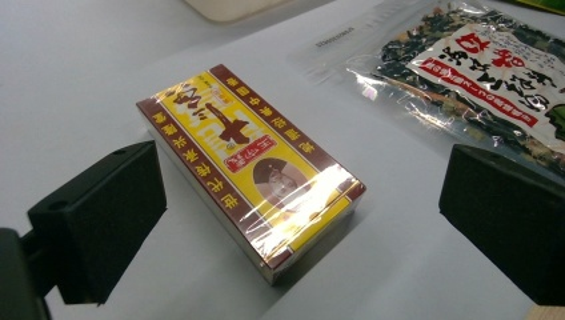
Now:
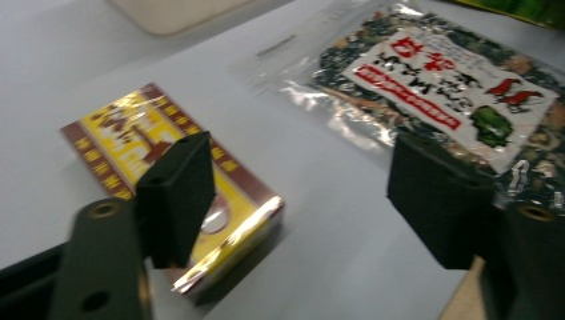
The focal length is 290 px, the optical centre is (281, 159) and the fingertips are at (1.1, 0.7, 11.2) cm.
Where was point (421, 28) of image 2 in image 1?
[484, 25]
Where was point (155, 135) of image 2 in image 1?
[229, 113]
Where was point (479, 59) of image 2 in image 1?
[549, 57]
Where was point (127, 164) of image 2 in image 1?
[205, 140]
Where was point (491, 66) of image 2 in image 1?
[562, 65]
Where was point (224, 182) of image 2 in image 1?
[303, 162]
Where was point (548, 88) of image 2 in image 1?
out of view
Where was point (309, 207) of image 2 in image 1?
[382, 194]
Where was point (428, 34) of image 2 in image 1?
[492, 31]
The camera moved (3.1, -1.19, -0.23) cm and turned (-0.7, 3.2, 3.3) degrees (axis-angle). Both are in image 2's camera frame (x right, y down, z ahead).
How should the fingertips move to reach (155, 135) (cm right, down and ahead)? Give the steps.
Match in image 1: (229, 113)
Lens distortion: small
Without the rotation = (229, 113) rotated by (0.7, -3.2, -3.3) degrees = (209, 112)
Disparity in x = 209 - 155 = 54 px
Pixels from centre = 209 - 281 = -72 px
Depth = (focal length × move right - pixels from centre × move ahead) / disparity = (290 × 3.1 - (-72) × (-0.23)) / 54 = (899 - 16.56) / 54 = 882.44 / 54 = 16.3 cm
Right of the camera = (x - centre x) × depth / focal length = (155 - 281) × 16.3 / 290 = -7.1 cm
Down from the camera = (y - centre y) × depth / focal length = (135 - 159) × 16.3 / 290 = -1.3 cm
From the fingertips = (right, down, depth) - fingertips = (-7.1, -1.3, 16.3) - (1.1, 0.7, 11.2) = (-8.2, -2.0, 5.1) cm
Between the fingers? no
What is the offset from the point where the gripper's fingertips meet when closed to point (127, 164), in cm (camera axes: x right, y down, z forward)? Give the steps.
Match in image 1: (205, 140)
Lens distortion: small
Without the rotation = (205, 140) rotated by (0.7, -3.2, -3.3) degrees = (186, 141)
Disparity in x = 186 - 127 = 59 px
Pixels from centre = 186 - 281 = -95 px
Depth = (focal length × move right - pixels from centre × move ahead) / disparity = (290 × 3.1 - (-95) × (-0.23)) / 59 = (899 - 21.85) / 59 = 877.15 / 59 = 14.9 cm
Right of the camera = (x - centre x) × depth / focal length = (127 - 281) × 14.9 / 290 = -7.9 cm
Down from the camera = (y - centre y) × depth / focal length = (164 - 159) × 14.9 / 290 = 0.3 cm
From the fingertips = (right, down, depth) - fingertips = (-7.9, 0.3, 14.9) - (1.1, 0.7, 11.2) = (-9.0, -0.4, 3.7) cm
Between the fingers? no
